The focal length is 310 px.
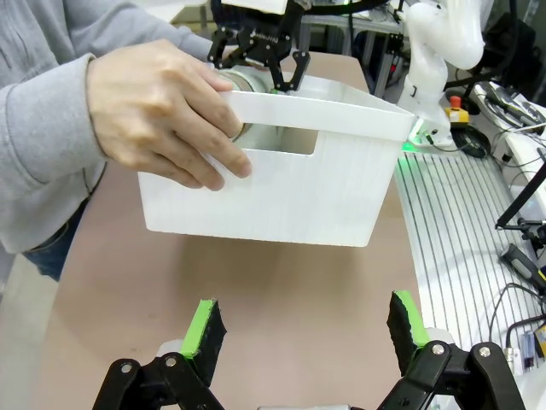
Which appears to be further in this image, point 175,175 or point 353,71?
point 353,71

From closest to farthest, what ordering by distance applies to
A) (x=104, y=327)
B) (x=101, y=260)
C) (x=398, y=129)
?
1. (x=398, y=129)
2. (x=104, y=327)
3. (x=101, y=260)

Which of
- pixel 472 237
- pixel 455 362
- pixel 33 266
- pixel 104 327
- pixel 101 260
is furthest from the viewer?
pixel 33 266

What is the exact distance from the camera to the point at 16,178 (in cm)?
19.4

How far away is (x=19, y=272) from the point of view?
132.7 cm

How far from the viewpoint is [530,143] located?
0.769m

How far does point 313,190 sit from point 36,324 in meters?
1.639

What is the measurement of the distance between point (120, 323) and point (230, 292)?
176 millimetres

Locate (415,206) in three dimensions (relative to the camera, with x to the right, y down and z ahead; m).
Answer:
(0.360, -0.013, 0.728)

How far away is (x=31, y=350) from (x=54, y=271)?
3.509ft

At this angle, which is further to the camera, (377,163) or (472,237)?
(472,237)

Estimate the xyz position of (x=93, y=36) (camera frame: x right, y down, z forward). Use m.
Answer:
(-0.313, -0.304, 0.412)

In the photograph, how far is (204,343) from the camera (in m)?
0.105

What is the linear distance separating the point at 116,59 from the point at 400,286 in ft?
1.561

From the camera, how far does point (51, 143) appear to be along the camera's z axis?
0.187 metres

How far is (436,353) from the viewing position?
8.2 centimetres

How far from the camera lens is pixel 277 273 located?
46.5 cm

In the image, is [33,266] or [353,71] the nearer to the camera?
[353,71]

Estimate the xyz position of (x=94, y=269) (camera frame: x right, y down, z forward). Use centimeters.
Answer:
(-29.8, 9.6, 44.9)

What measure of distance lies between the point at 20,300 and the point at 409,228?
6.030ft

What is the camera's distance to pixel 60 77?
17.8cm

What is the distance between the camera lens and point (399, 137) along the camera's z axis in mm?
258

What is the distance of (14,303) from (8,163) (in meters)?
1.682
